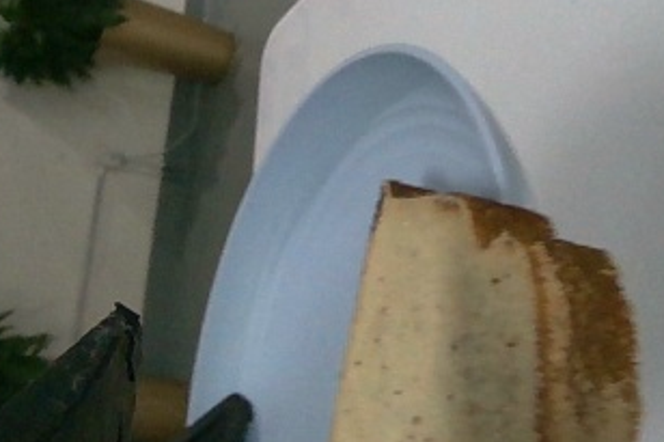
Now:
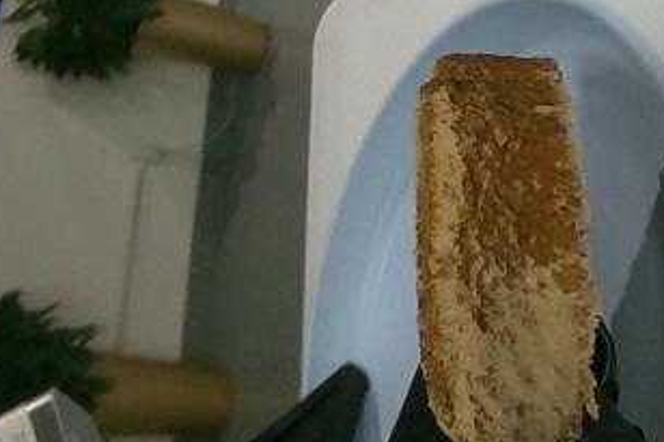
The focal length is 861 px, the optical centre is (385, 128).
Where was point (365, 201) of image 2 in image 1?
[255, 234]
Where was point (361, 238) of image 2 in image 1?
[251, 270]
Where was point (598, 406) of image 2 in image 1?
on the gripper
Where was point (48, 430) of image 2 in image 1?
out of view
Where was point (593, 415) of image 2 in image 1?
on the gripper
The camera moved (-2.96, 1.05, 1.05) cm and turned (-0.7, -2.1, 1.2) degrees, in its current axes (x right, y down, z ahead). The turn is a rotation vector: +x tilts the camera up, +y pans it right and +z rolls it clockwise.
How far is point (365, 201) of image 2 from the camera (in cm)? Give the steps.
Match in image 1: (255, 234)
Lens distortion: small
With the camera's turn undone = (255, 234) rotated by (0.7, 2.1, -1.2) degrees = (289, 225)
Disparity in x = 289 − 365 = -76 px
Pixels from centre = 289 − 385 = -96 px
Depth = (focal length × move right − pixels from centre × move ahead) / disparity = (861 × (-2.96) − (-96) × 1.05) / (-76) = (-2548.56 − (-100.8)) / (-76) = -2447.76 / (-76) = 32.2 cm
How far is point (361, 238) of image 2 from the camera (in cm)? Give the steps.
Match in image 1: (251, 270)
Lens distortion: small
With the camera's turn undone = (251, 270) rotated by (0.7, 2.1, -1.2) degrees = (286, 261)
Disparity in x = 286 − 361 = -75 px
Pixels from centre = 286 − 385 = -99 px
Depth = (focal length × move right − pixels from centre × move ahead) / disparity = (861 × (-2.96) − (-99) × 1.05) / (-75) = (-2548.56 − (-103.95)) / (-75) = -2444.61 / (-75) = 32.6 cm
